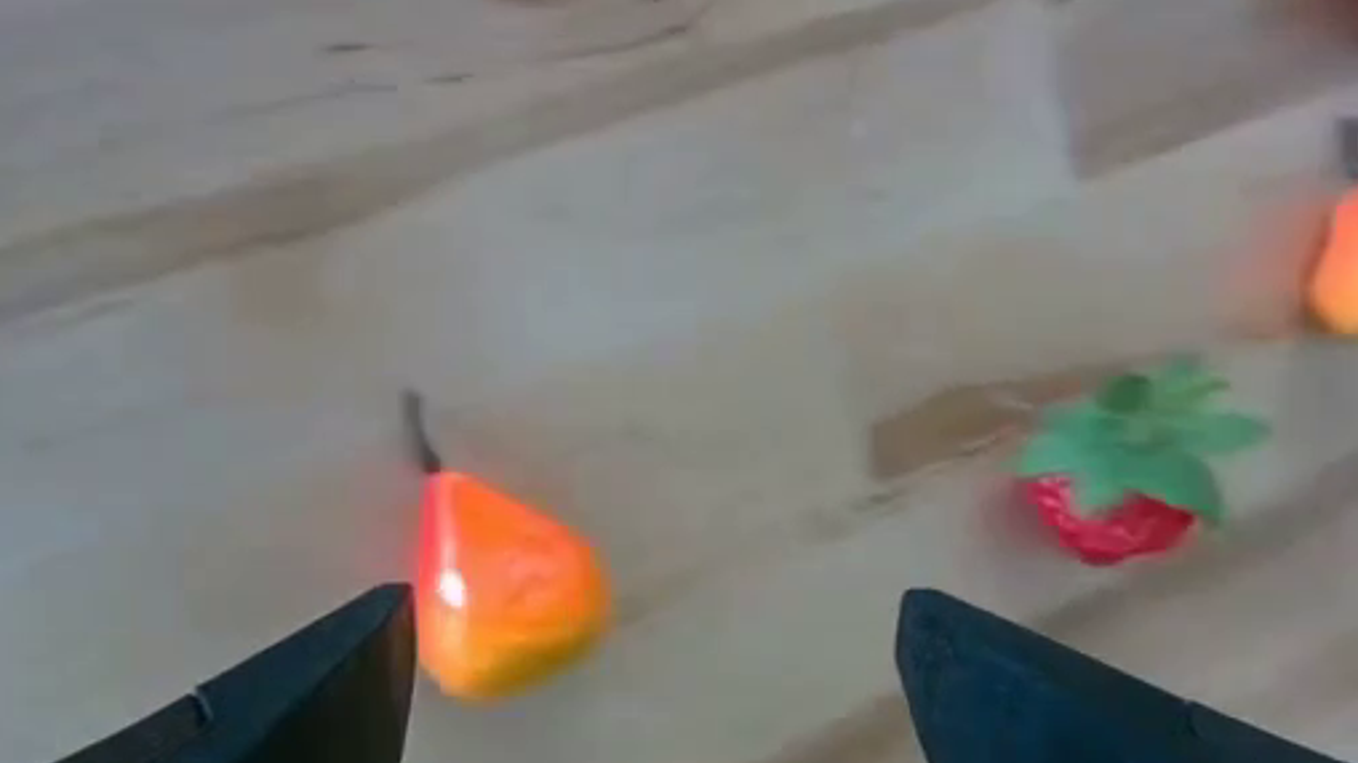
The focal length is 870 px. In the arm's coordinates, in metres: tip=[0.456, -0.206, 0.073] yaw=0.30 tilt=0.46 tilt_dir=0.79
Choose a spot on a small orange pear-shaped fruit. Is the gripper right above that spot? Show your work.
Small orange pear-shaped fruit: at (510, 593)
Where the gripper would land: (575, 583)
Gap right in the image ~ -0.011 m
Gap up in the image ~ -0.001 m
Image right, in the arm's axes = (cos(yaw), sin(yaw)) = (cos(0.30), sin(0.30)) = (0.955, 0.296)
Image up, in the arm's axes = (-sin(yaw), cos(yaw)) = (-0.296, 0.955)
Move = gap right * image right + gap up * image up = -0.011 * (0.955, 0.296) + (-0.001) * (-0.296, 0.955) = (-0.010, -0.004) m
Goal = tip + move = (0.456, -0.206) + (-0.010, -0.004) = (0.446, -0.210) m
Distance to move = sqrt((-0.010)**2 + (-0.004)**2) = 0.011 m
Lined up (within 0.02 m)? 0.011 < 0.02, so yes
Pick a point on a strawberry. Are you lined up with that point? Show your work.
Strawberry: at (1116, 473)
Where the gripper would land: (575, 583)
Gap right in the image ~ 0.108 m
Gap up in the image ~ 0.012 m
Image right, in the arm's axes = (cos(yaw), sin(yaw)) = (cos(0.30), sin(0.30)) = (0.955, 0.296)
Image up, in the arm's axes = (-sin(yaw), cos(yaw)) = (-0.296, 0.955)
Move = gap right * image right + gap up * image up = 0.108 * (0.955, 0.296) + 0.012 * (-0.296, 0.955) = (0.100, 0.043) m
Goal = tip + move = (0.456, -0.206) + (0.100, 0.043) = (0.556, -0.163) m
Distance to move = sqrt(0.100**2 + 0.043**2) = 0.109 m
Lined up (within 0.02 m)? 0.109 >= 0.02, so no
